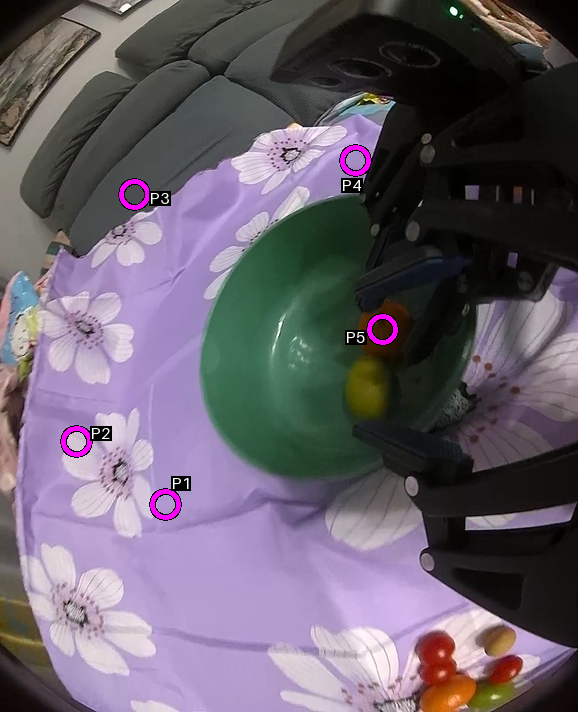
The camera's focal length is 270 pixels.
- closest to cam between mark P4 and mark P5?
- mark P5
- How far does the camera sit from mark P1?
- 11.3 inches
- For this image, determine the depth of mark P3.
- 20.2 inches
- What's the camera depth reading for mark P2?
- 14.3 inches
